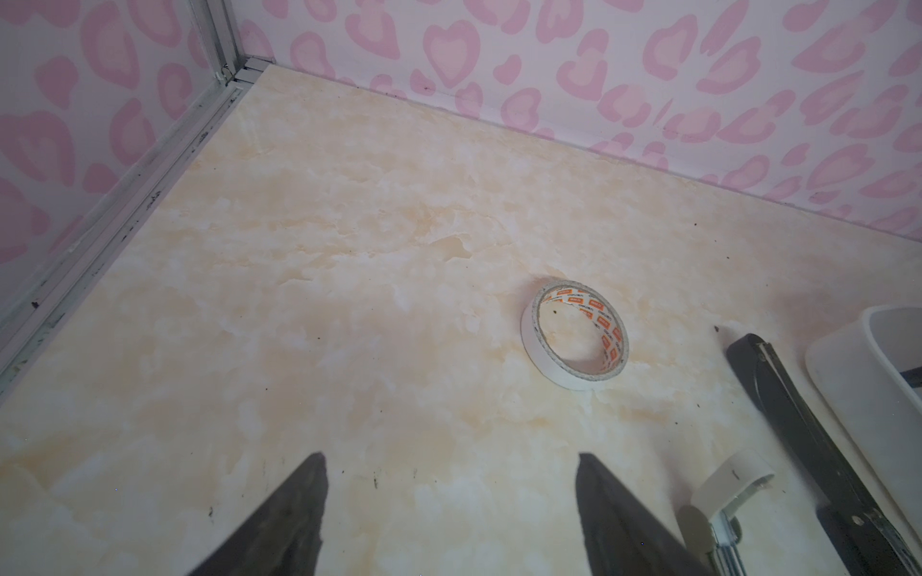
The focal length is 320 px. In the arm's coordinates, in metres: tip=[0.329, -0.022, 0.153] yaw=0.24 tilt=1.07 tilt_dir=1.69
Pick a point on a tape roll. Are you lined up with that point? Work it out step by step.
Tape roll: pixel (562, 291)
Where the gripper would land if lowered straight down: (400, 500)
Offset right in the image ~ 0.140 m
Offset up in the image ~ 0.157 m
Image right, in the arm's axes = (cos(yaw), sin(yaw)) = (cos(0.24), sin(0.24)) = (0.971, 0.238)
Image up, in the arm's axes = (-sin(yaw), cos(yaw)) = (-0.238, 0.971)
Move = offset right * image right + offset up * image up = 0.140 * (0.971, 0.238) + 0.157 * (-0.238, 0.971) = (0.099, 0.186) m
Goal = tip + move = (0.329, -0.022) + (0.099, 0.186) = (0.428, 0.164) m
Length of the move = sqrt(0.099**2 + 0.186**2) = 0.211 m
Lined up (within 0.02 m)? 0.211 >= 0.02, so no
